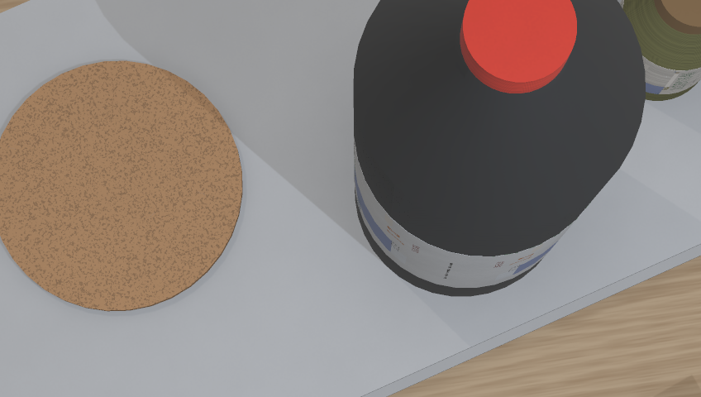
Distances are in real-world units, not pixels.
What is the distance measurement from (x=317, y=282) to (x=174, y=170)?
0.075 meters

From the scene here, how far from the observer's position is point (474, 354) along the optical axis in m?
0.977

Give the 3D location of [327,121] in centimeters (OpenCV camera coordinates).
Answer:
(-0.9, -3.2, 84.3)

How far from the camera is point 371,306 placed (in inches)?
32.77

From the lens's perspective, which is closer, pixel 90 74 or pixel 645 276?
pixel 90 74

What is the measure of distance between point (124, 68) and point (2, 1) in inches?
7.42

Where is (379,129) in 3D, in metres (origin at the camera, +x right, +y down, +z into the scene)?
(0.008, -0.020, 0.598)

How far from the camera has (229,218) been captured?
32.81 inches

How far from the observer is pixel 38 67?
33.32 inches

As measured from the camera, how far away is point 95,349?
83.0cm

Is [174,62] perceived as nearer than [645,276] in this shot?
Yes

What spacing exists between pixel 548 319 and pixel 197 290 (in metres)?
0.216

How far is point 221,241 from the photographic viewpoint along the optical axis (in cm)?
83.2

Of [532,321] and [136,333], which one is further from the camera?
[532,321]

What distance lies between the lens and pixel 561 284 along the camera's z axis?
2.734 ft

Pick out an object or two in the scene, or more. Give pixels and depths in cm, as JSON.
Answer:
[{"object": "bottle", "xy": [488, 131], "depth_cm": 56.5}]

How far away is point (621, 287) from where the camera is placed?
38.62 inches

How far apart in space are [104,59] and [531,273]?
19.9 centimetres
